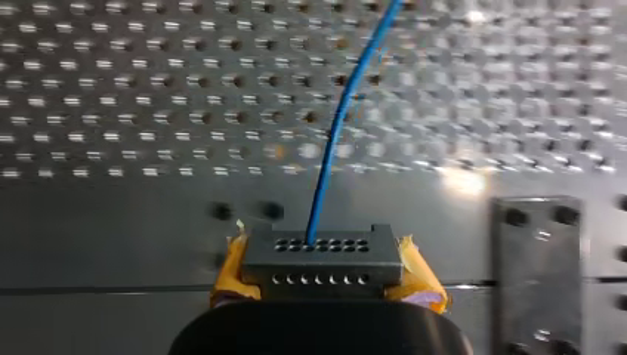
The z-distance from the camera to the spot at pixel (207, 157) is 10.1 inches.
The real-world distance between the spot at pixel (512, 34) and the spot at pixel (83, 182) is approximately 10.2 inches.
The spot at pixel (12, 129) sits 9.9 inches from the camera.
